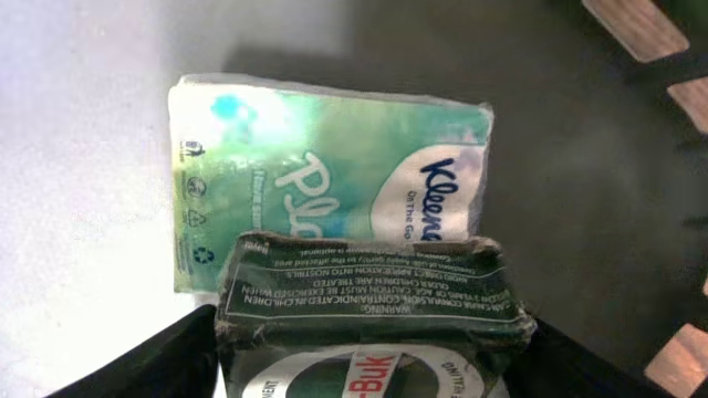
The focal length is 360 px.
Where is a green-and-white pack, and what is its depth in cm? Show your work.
Location: (308, 161)
Edges: (175, 184), (484, 174)
Span in pixels = sqrt((484 - 175)^2 + (184 - 174)^2) = 309 px
True span: about 7.3 cm
Depth = focal length * true span / span in pixels = 360 * 7.3 / 309 = 8.5 cm
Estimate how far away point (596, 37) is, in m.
0.101
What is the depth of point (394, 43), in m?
0.104
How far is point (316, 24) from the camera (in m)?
0.101
